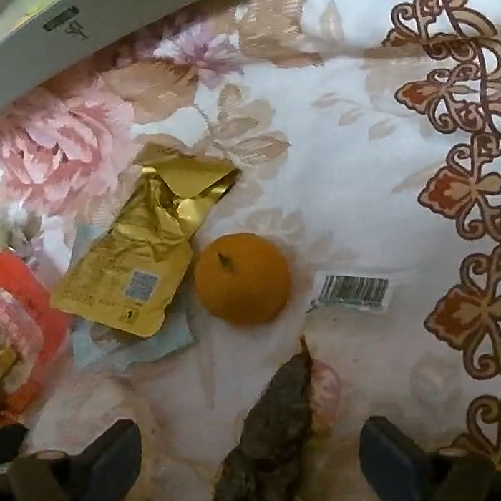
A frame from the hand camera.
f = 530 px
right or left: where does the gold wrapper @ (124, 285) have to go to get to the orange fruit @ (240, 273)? right
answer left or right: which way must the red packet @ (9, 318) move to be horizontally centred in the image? right
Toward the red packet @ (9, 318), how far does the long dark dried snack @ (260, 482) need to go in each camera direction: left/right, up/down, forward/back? left: 0.134 m, up: 0.047 m, forward: 0.113 m
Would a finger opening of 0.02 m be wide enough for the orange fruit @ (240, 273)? no
